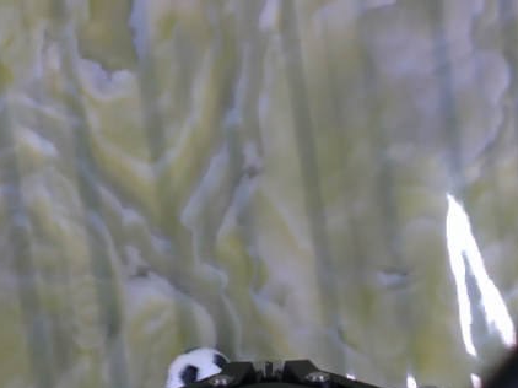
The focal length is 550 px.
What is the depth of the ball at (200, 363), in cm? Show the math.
Actual size: about 3.0 cm
Edges: (167, 375), (223, 355)
Size in the image = sqrt((223 - 167)^2 + (375 - 355)^2) = 59 px
Depth = focal length * actual size / size in the image = 550 * 3.0 / 59 = 28.0 cm
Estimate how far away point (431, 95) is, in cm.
30.4
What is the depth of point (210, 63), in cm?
29.9
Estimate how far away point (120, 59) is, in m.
0.298
